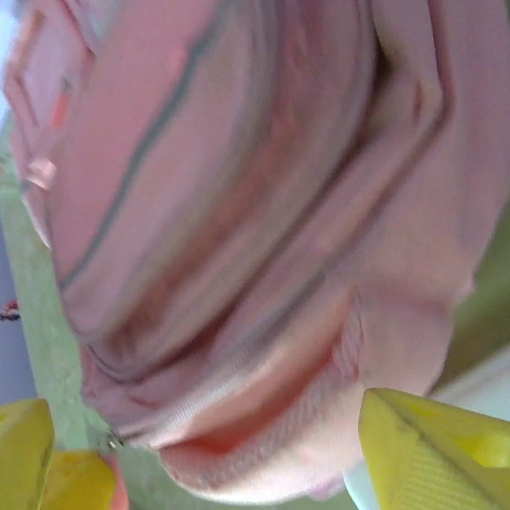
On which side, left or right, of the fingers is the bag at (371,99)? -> Looks like right.
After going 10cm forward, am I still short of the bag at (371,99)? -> Nope.
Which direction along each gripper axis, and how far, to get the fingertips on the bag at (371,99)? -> Shift 5.4cm right, 5.8cm up and 7.5cm forward.
